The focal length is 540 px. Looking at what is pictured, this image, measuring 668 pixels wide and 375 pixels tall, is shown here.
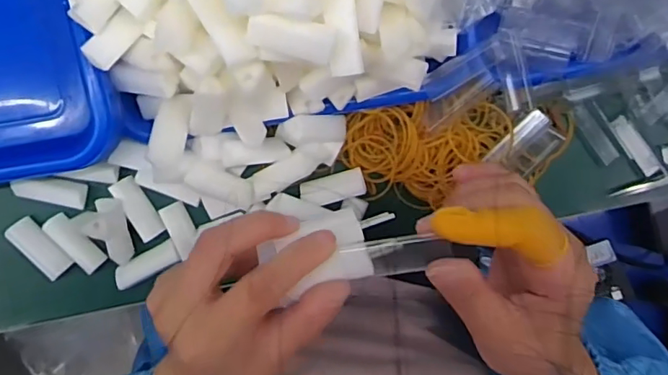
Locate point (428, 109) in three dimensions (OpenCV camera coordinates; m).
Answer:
(0.067, -0.055, 0.380)

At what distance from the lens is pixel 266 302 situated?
0.820 ft

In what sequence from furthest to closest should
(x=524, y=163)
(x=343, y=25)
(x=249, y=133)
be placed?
(x=524, y=163), (x=249, y=133), (x=343, y=25)

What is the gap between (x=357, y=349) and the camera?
1.288ft

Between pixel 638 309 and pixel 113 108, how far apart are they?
2.046ft

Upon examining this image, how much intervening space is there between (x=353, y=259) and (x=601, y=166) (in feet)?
0.827

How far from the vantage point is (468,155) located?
1.255 feet

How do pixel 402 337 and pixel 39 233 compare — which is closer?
pixel 39 233

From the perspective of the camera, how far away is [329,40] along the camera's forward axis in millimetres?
278

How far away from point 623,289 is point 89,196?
1.929 ft

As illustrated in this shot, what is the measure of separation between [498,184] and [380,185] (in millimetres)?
131

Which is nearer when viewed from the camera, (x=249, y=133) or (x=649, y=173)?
(x=249, y=133)

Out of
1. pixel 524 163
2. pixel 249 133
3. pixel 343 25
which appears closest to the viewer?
pixel 343 25

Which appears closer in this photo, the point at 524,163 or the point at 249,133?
the point at 249,133

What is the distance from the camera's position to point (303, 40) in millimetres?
279

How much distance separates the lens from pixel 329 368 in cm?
37.1

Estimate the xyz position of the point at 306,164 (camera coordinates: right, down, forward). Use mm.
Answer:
(-18, -15, 349)

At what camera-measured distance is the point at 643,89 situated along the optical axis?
39.7 centimetres

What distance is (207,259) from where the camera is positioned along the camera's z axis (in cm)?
25.4

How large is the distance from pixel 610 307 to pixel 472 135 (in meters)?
0.165

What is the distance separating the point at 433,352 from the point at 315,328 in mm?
145

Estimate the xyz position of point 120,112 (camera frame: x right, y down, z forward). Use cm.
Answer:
(-13.5, -4.8, 34.0)

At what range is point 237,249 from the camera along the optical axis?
10.19 inches
